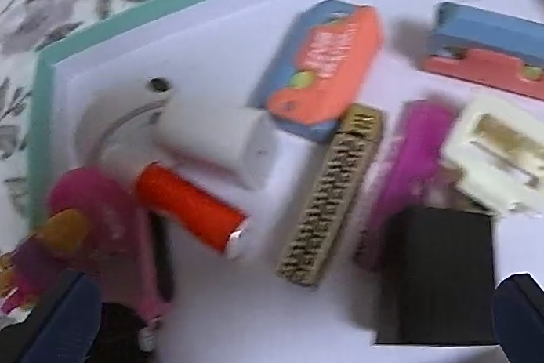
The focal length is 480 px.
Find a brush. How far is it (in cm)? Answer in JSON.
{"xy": [329, 202], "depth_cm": 19.4}
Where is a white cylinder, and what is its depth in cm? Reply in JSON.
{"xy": [216, 140], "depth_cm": 19.1}
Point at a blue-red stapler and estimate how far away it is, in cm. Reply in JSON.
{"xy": [500, 53], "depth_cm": 19.4}
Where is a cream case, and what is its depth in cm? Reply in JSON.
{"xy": [511, 159], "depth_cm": 18.7}
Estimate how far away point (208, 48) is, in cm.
26.6
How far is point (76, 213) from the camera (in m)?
0.18
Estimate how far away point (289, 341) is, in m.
0.19
